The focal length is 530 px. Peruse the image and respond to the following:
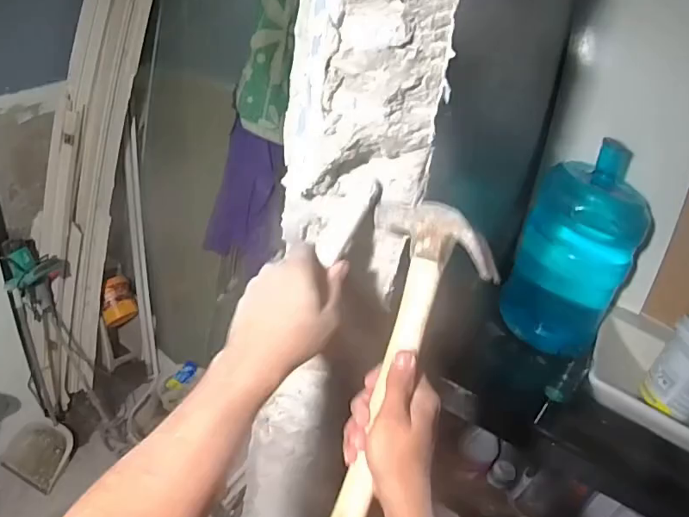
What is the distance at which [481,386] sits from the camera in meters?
1.151

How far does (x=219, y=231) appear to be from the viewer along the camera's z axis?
5.362ft

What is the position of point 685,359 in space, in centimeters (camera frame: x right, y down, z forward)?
(75.6, 20.9, 96.8)

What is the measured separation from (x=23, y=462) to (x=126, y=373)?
2.397 feet

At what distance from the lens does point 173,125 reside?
6.671ft

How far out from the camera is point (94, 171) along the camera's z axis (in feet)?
5.708

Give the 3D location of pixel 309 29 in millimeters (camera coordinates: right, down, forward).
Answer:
(-26, -205, 442)

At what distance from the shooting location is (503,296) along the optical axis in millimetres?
1163

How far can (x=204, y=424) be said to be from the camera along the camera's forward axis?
0.355 metres

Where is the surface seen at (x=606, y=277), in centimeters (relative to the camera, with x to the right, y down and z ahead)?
(57.5, 3.9, 105.3)

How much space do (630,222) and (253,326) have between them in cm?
91.8

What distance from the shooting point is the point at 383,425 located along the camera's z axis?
0.411 m

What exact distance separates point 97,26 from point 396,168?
61.37 inches

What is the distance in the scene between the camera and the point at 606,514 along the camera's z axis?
1.465 meters

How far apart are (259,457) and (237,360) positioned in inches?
17.45

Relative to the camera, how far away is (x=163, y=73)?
1996 mm
